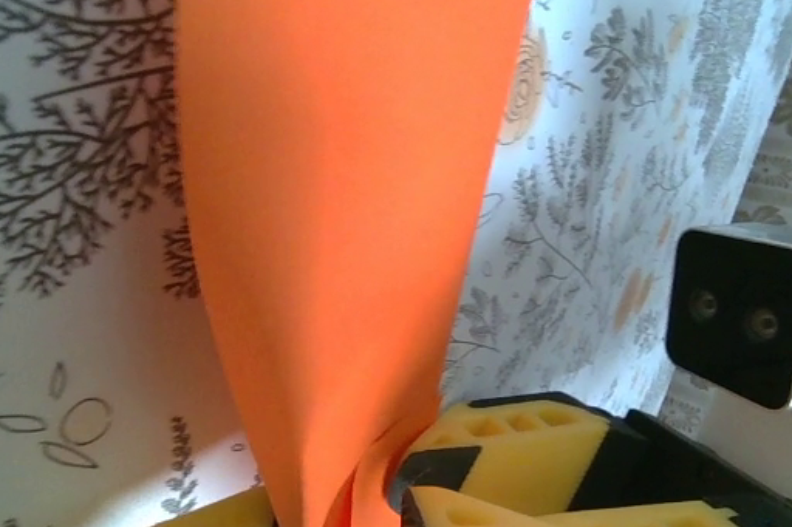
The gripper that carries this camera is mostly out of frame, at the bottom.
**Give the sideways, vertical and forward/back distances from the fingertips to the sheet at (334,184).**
left by 0.1in, up by 1.8in and forward by 0.8in

